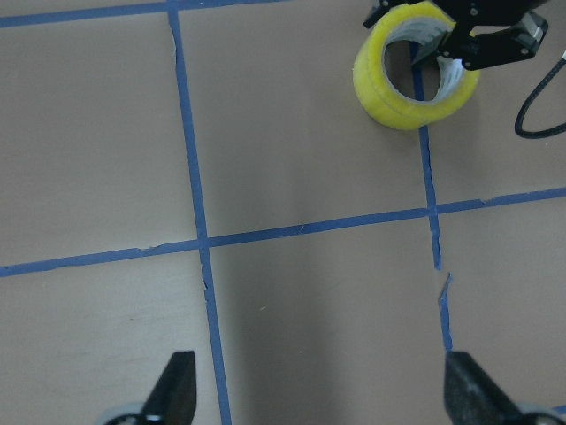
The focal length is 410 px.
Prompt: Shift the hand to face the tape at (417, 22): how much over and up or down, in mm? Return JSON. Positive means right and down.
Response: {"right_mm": 112, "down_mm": -213}

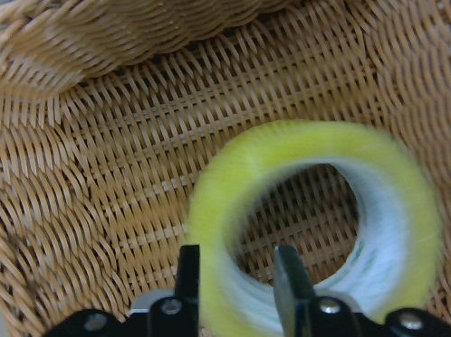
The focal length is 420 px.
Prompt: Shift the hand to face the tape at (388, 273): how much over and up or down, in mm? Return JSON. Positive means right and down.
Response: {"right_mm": 78, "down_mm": 23}

